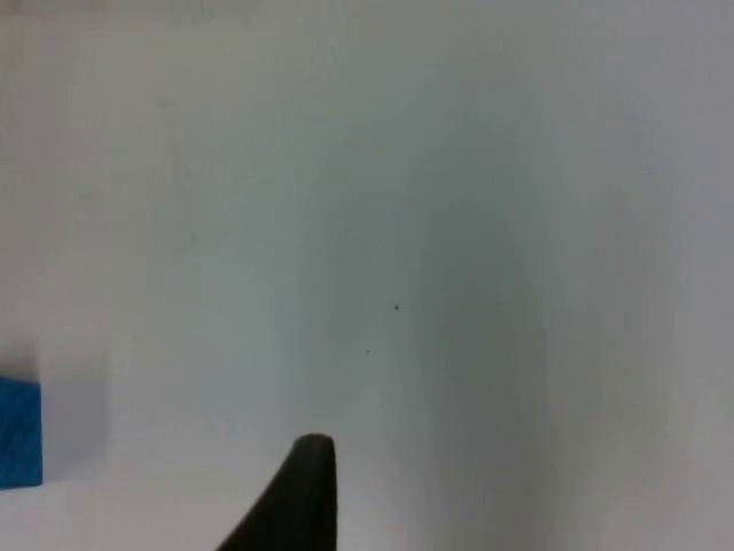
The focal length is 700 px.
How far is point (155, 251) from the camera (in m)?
0.368
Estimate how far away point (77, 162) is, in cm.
38.0
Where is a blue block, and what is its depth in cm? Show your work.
Location: (20, 432)
Endpoints: (21, 380), (21, 487)
Apparent size = 487 − 380 = 107 px
Actual size ≈ 5.0 cm
Depth = focal length × actual size ÷ apparent size = 700 × 5.0 ÷ 107 = 32.7 cm
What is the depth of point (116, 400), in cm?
35.3
